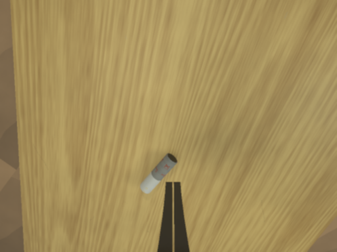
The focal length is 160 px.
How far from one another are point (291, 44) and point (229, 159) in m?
0.118

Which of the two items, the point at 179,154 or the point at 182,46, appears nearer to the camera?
the point at 182,46

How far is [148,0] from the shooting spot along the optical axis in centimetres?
13.1

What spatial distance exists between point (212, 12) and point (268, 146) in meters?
0.137

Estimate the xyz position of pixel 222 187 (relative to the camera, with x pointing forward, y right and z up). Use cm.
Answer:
(18.9, 6.3, -7.2)

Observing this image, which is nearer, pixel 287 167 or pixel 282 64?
pixel 282 64

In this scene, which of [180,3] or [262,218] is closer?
[180,3]

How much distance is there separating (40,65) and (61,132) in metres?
0.067

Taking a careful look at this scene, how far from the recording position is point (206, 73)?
0.486 feet

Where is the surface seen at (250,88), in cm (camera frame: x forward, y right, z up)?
(15.1, 7.6, 3.5)

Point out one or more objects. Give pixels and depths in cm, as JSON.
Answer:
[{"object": "battery", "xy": [159, 173], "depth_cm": 16.9}]

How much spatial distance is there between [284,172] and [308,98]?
8.1 centimetres

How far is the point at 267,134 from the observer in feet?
0.541

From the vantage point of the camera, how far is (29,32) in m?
0.143

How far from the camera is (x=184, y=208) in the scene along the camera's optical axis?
0.660ft

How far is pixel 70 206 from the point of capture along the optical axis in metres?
0.208

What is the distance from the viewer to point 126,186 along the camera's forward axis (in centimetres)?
19.4

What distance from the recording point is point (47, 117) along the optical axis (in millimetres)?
169
